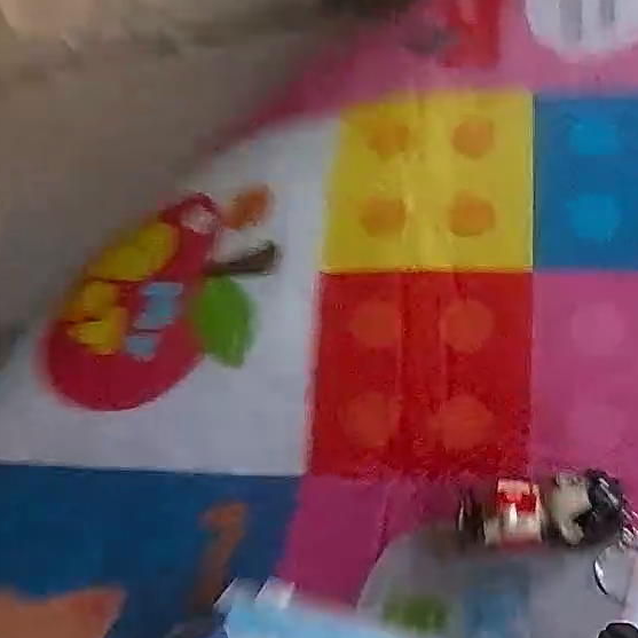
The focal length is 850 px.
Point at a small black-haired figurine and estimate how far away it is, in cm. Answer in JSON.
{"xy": [576, 510], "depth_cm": 31.3}
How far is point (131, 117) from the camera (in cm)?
93.3
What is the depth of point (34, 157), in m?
0.935
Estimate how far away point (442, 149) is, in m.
0.398
